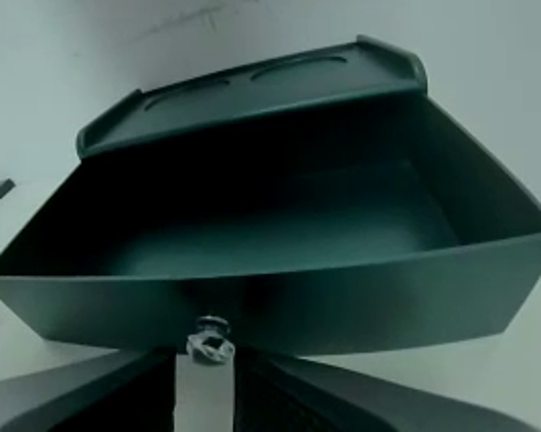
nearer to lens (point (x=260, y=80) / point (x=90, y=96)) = point (x=260, y=80)
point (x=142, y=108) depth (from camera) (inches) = 9.9
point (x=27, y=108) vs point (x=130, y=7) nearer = point (x=130, y=7)
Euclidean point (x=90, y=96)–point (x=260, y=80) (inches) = 8.3
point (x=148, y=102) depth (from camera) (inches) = 10.4
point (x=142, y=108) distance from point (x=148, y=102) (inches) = 0.7
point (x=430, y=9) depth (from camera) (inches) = 10.0
